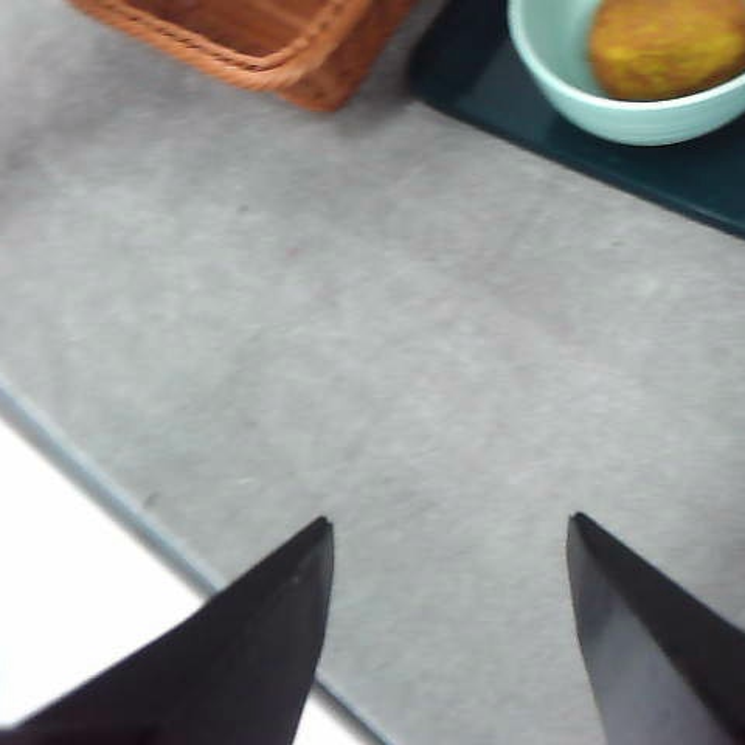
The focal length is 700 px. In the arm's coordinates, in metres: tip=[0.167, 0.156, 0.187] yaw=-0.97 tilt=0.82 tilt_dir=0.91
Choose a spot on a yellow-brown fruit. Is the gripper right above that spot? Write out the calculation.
Yellow-brown fruit: at (674, 42)
Where the gripper would land: (580, 609)
Gap right in the image ≈ 0.060 m
Gap up in the image ≈ 0.213 m
Image right, in the arm's axes = (cos(yaw), sin(yaw)) = (cos(-0.97), sin(-0.97)) = (0.565, -0.825)
Image up, in the arm's axes = (-sin(yaw), cos(yaw)) = (0.825, 0.565)
Move = gap right × image right + gap up × image up = 0.060 × (0.565, -0.825) + 0.213 × (0.825, 0.565) = (0.210, 0.071) m
Goal = tip + move = (0.167, 0.156) + (0.210, 0.071) = (0.377, 0.227) m
Length of the move = √(0.210² + 0.071²) = 0.222 m
Lined up (within 0.02 m)? 0.222 ≥ 0.02, so no
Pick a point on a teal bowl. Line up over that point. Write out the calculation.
Teal bowl: at (644, 123)
Where the gripper would land: (580, 609)
Gap right in the image ≈ 0.045 m
Gap up in the image ≈ 0.177 m
Image right, in the arm's axes = (cos(yaw), sin(yaw)) = (cos(-0.97), sin(-0.97)) = (0.565, -0.825)
Image up, in the arm's axes = (-sin(yaw), cos(yaw)) = (0.825, 0.565)
Move = gap right × image right + gap up × image up = 0.045 × (0.565, -0.825) + 0.177 × (0.825, 0.565) = (0.171, 0.063) m
Goal = tip + move = (0.167, 0.156) + (0.171, 0.063) = (0.338, 0.219) m
Length of the move = √(0.171² + 0.063²) = 0.182 m
Lined up to begin with (within 0.02 m)? 0.182 ≥ 0.02, so no
